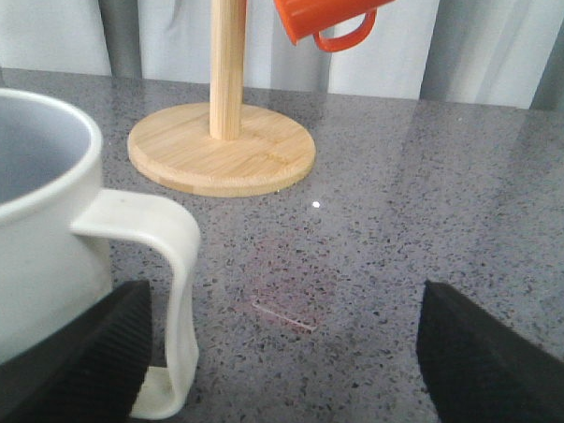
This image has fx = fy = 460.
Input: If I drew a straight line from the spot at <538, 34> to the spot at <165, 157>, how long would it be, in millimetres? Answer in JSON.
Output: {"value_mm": 378}
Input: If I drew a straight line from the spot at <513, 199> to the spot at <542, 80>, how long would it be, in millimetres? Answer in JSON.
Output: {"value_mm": 251}
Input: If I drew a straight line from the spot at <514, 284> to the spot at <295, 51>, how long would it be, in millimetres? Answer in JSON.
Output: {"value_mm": 303}
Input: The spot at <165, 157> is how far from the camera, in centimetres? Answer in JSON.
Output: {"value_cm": 29.6}
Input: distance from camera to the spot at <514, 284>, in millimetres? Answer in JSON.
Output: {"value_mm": 240}
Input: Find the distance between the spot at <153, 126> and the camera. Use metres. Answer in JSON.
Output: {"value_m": 0.333}
